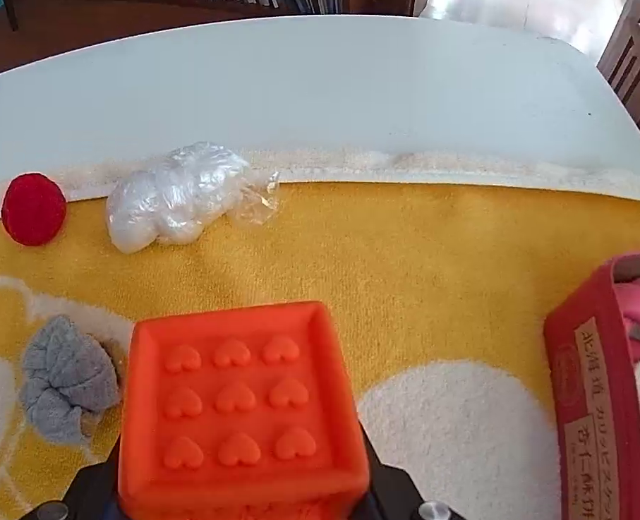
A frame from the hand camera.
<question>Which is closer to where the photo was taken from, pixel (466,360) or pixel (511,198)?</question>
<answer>pixel (466,360)</answer>
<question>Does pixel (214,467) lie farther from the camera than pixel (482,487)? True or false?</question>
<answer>false</answer>
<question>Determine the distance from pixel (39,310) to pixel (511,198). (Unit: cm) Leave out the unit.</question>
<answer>27.4</answer>
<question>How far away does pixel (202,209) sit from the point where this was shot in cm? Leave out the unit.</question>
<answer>21.2</answer>
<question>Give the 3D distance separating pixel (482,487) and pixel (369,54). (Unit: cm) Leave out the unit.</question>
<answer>30.2</answer>
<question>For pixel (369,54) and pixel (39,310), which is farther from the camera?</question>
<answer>pixel (369,54)</answer>
